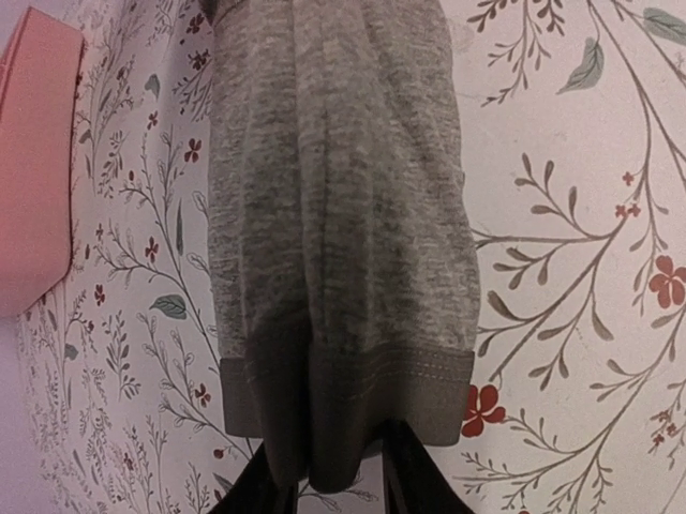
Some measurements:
**how far to the pink tray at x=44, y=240 from the fingertips**
276 mm

